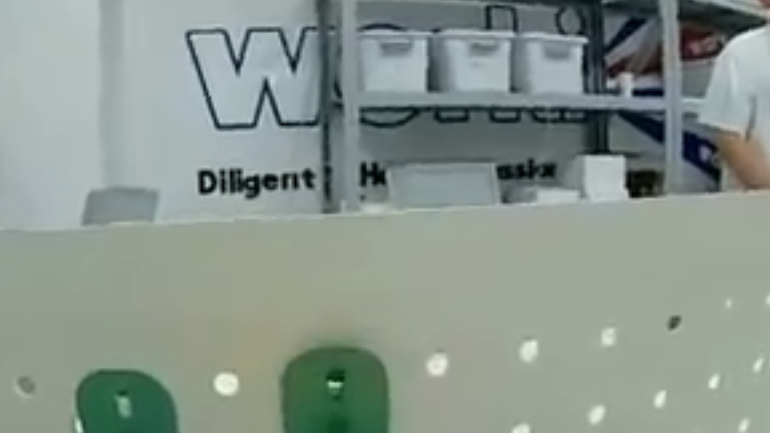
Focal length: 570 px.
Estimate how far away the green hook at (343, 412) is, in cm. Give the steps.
Actual span ≈ 2.5 cm
Edges: (282, 412), (389, 412)
Span in the image = 389 - 282 = 107 px
Distance = focal length * actual span / span in the image = 570 * 2.5 / 107 = 13.3 cm
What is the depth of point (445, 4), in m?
2.580
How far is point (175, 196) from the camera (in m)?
2.482
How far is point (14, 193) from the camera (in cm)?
209.3
